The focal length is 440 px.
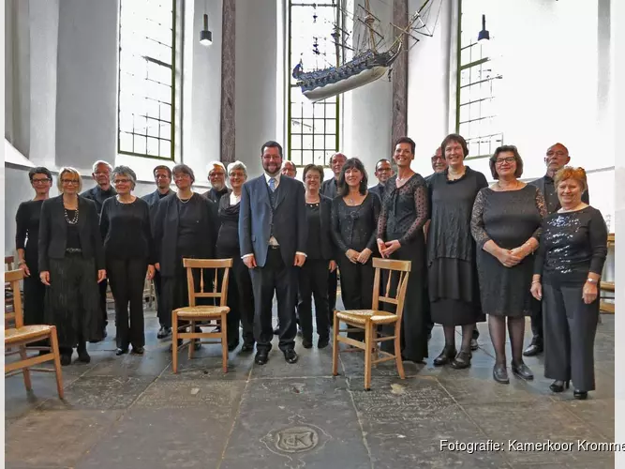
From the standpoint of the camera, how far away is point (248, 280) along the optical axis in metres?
3.99

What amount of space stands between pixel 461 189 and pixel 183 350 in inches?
110

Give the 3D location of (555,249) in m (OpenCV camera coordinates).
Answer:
(1.56, 0.09, 2.82)

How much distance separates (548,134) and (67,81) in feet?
26.2

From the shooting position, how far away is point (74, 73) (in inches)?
279

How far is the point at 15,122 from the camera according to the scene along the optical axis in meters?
6.20

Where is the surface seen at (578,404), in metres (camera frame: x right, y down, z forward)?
(1.64, 1.05, 2.70)

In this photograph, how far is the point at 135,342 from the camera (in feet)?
12.8

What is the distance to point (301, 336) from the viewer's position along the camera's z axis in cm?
453

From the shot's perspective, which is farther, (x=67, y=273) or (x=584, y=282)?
(x=67, y=273)

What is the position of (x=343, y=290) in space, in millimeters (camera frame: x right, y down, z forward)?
(283, 512, 4017)

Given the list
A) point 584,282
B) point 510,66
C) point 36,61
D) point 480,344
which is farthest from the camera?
point 510,66

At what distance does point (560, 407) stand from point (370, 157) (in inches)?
314

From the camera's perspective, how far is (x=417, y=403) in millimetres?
2707

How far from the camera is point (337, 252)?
4.09m

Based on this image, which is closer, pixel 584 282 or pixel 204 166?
pixel 584 282

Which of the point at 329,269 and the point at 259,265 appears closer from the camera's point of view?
the point at 259,265

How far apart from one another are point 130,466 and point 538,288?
8.61ft

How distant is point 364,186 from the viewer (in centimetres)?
408

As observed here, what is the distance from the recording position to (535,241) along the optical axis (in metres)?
2.99

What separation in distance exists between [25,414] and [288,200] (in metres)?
2.29

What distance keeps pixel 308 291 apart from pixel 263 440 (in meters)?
2.01

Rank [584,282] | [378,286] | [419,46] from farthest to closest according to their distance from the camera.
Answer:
[419,46], [378,286], [584,282]
